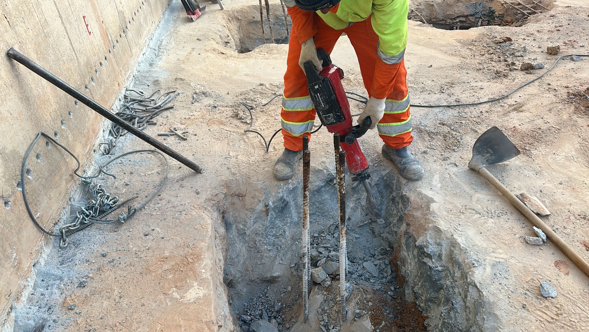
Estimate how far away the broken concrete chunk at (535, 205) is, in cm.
255.9
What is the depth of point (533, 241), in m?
2.338
